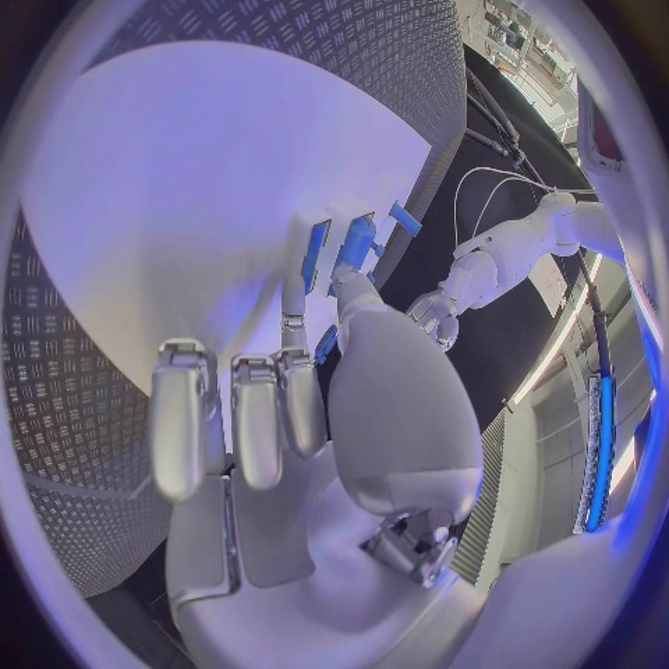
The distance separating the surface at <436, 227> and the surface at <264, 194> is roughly 31 in.
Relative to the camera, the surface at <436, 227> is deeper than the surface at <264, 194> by 22 in.
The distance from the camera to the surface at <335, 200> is 5 in.
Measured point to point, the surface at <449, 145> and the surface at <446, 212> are 12 in apart.
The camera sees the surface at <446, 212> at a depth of 23 in.
